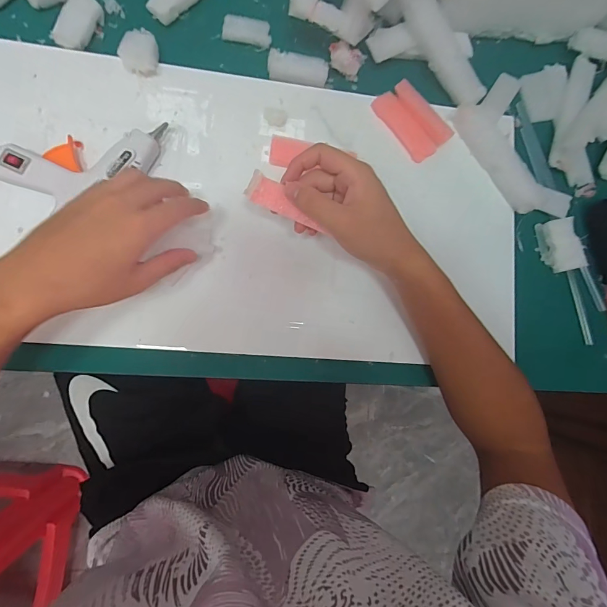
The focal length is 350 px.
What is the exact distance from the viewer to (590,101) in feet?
1.396

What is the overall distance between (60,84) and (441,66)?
40.9 centimetres

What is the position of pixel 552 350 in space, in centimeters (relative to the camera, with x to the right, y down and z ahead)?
(31.9, 6.1, 45.3)

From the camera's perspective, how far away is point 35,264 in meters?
0.226

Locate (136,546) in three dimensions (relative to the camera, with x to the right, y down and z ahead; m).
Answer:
(-0.181, 0.264, 0.384)

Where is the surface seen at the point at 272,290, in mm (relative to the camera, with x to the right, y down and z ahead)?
(-33, -13, 369)

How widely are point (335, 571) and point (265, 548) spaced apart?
2.93 inches

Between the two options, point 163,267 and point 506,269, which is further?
point 506,269

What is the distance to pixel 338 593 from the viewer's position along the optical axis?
8.83 inches

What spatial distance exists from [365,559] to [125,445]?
0.348 m

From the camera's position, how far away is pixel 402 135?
1.312 feet

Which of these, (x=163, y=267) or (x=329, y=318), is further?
(x=329, y=318)

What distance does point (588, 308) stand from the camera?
1.368 ft

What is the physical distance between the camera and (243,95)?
0.384m

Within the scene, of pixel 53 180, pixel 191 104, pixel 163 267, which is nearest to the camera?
pixel 163 267

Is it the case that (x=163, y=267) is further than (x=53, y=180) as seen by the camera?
No

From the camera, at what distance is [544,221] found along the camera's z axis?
0.418 m

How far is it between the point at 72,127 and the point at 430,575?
49.7 centimetres

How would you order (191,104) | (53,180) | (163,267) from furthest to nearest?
1. (191,104)
2. (53,180)
3. (163,267)

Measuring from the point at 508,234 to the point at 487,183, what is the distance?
0.210 feet

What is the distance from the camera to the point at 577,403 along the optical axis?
3.282 ft

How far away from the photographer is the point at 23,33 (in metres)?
0.372

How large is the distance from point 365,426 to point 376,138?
94.6cm
